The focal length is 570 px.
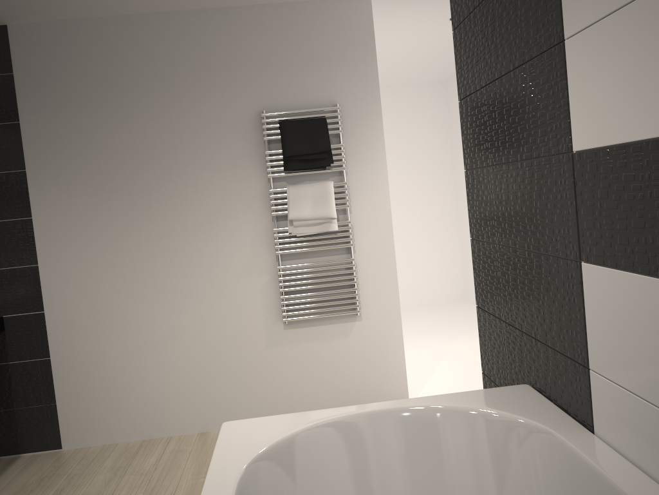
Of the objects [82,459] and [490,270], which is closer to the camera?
[490,270]

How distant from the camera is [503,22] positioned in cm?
179

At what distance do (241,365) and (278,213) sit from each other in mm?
962

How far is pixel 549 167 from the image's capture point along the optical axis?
158 centimetres

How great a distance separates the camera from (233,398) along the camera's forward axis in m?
3.49

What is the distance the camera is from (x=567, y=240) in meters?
1.52

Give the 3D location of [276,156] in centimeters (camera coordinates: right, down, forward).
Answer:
(-32, -43, 340)

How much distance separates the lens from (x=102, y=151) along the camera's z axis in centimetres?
336

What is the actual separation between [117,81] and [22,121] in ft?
1.94

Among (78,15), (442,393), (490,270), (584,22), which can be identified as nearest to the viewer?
(584,22)

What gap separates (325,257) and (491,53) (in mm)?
1844

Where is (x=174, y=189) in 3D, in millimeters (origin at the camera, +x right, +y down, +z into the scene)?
(-928, -236, 3405)

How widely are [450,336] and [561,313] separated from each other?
12.0 feet

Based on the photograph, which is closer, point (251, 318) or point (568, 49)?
point (568, 49)

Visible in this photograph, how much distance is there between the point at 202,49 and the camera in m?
3.38

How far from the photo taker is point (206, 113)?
11.1 ft

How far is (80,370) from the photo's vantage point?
3419 mm

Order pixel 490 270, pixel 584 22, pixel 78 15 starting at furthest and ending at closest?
1. pixel 78 15
2. pixel 490 270
3. pixel 584 22

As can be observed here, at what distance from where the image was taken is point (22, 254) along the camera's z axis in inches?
132

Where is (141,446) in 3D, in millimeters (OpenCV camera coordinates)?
(-1111, 1286, 3365)

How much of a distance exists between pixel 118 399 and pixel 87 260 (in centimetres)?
86

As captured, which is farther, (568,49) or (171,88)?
(171,88)

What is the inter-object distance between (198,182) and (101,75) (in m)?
0.83
